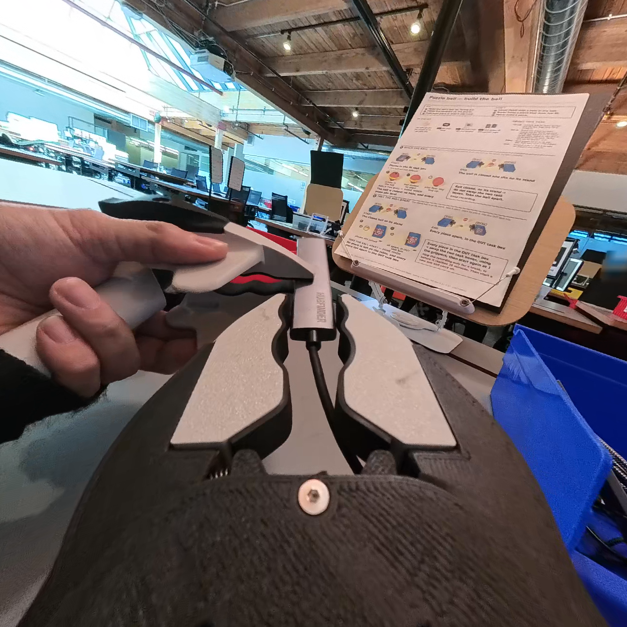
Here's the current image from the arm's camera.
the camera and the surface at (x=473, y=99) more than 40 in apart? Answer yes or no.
no
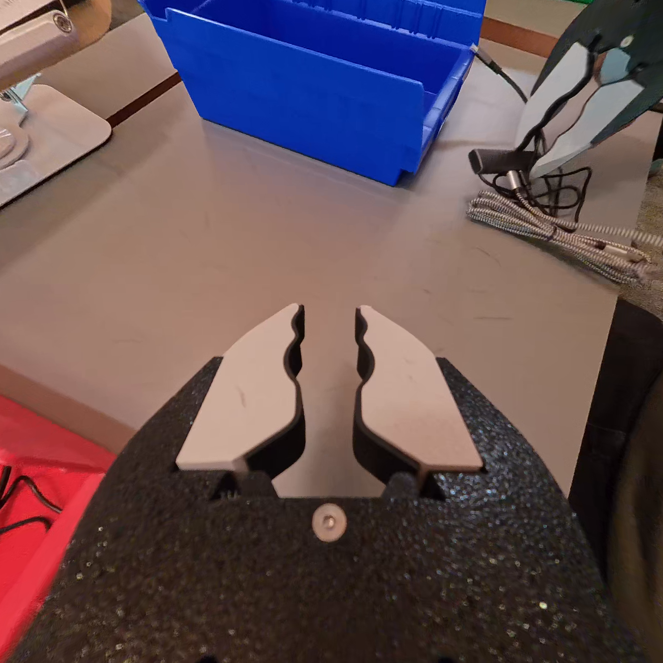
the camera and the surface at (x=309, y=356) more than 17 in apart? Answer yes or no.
no
